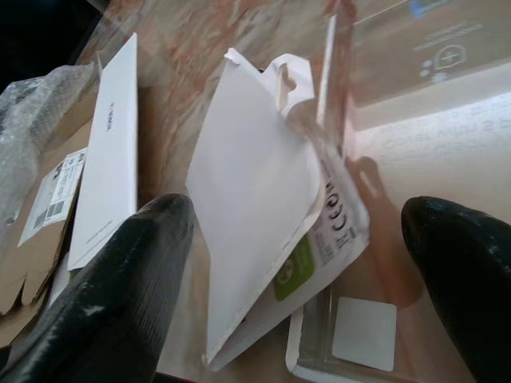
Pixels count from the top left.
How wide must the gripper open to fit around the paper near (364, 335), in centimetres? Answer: 2.0cm
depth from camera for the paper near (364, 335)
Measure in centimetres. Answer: 10.7cm
